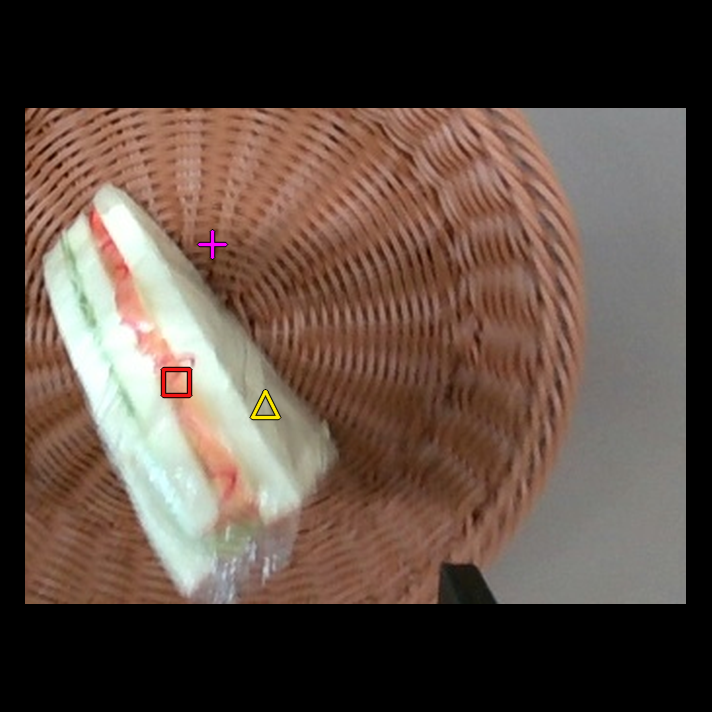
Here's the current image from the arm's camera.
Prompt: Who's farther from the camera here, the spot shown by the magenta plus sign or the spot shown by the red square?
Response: The spot shown by the magenta plus sign.

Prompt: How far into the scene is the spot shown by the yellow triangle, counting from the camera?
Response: 25.7 centimeters.

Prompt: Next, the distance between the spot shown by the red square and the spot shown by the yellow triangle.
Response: 3.1 centimeters.

